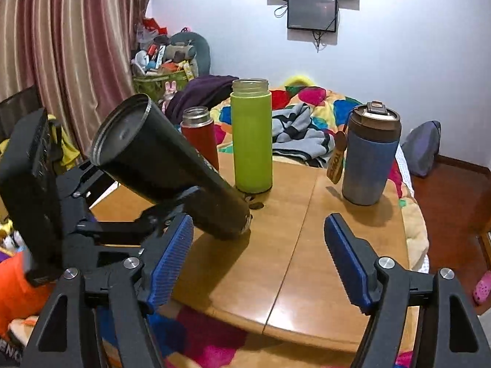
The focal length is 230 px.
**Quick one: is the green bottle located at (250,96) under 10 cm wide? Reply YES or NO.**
YES

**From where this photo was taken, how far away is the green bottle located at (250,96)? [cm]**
30.7

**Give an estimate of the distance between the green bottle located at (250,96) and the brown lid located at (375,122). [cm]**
17.4

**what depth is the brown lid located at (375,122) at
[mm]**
268

